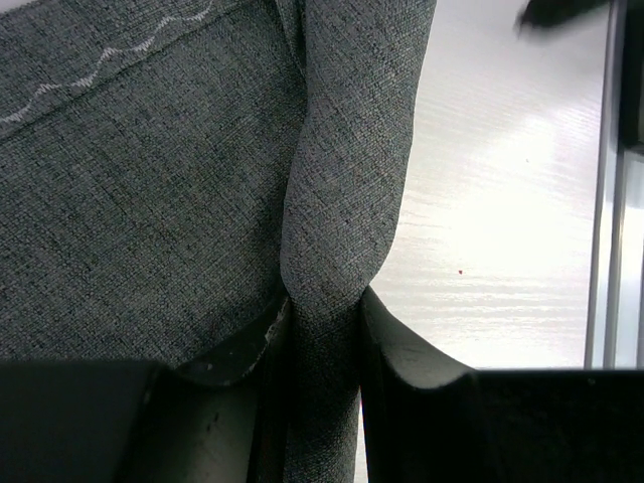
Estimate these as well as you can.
<question>What is the lateral distance, with direction, from the gripper tips to the metal strip @ column 604, row 201?
a. left by 16.1 centimeters
b. right by 16.1 centimeters</question>
<answer>b.</answer>
<question>How far does the camera sit from the metal strip @ column 604, row 201?
a. 22.5 centimeters
b. 36.0 centimeters</question>
<answer>a.</answer>
<question>How much space is there between your fingertips and the napkin @ column 151, row 180?
a. 3.9 centimeters
b. 7.2 centimeters
c. 24.9 centimeters
d. 13.4 centimeters</question>
<answer>b.</answer>
